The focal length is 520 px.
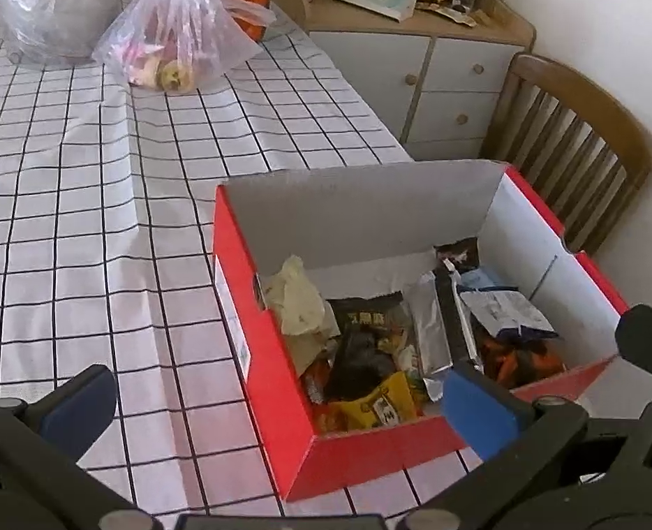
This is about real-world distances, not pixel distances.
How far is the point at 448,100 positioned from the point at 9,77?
90.8 centimetres

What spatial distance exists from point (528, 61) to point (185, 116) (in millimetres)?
831

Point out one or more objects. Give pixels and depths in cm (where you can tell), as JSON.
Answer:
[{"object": "snacks", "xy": [399, 339]}, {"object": "red box", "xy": [356, 450], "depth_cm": 27.4}]

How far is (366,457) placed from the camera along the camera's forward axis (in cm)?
29.1

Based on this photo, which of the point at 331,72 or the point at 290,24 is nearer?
the point at 331,72

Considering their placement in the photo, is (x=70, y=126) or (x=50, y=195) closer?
(x=50, y=195)

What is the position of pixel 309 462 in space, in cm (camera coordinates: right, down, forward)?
(-0.7, 10.7, 26.8)

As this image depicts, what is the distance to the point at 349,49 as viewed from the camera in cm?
94.0

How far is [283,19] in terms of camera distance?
899 millimetres

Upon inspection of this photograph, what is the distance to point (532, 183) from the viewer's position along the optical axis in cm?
116.8

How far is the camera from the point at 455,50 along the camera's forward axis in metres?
1.04

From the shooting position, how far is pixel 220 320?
16.50 inches

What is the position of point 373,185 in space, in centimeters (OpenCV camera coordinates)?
(4.0, -6.6, 43.3)

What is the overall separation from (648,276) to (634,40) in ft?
1.60

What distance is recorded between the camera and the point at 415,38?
98.2cm

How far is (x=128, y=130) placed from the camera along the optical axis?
0.56 m

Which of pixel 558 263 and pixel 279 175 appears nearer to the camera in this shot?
pixel 279 175

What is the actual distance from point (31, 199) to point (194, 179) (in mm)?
176
